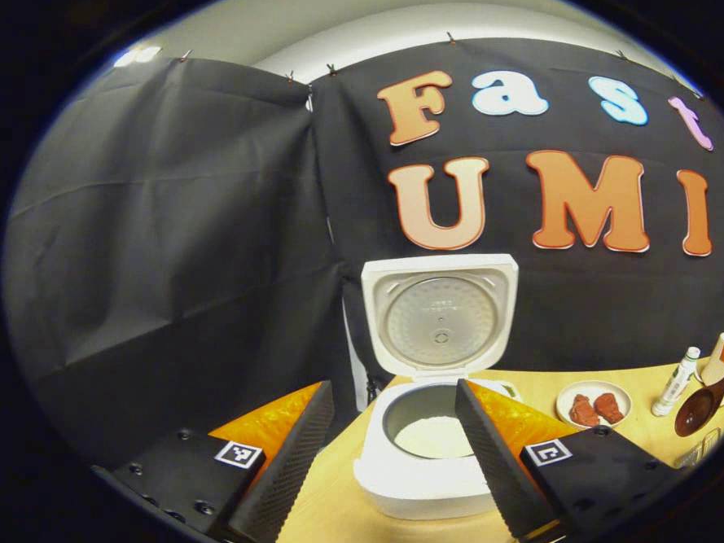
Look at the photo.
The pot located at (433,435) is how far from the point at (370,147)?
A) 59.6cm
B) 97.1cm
B
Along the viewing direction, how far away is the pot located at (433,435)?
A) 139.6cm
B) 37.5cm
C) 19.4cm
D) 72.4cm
B
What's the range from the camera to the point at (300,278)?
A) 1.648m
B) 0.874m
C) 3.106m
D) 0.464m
B
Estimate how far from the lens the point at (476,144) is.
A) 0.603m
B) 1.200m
A
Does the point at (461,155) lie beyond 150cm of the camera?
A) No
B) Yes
A
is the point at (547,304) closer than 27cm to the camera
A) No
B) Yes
A
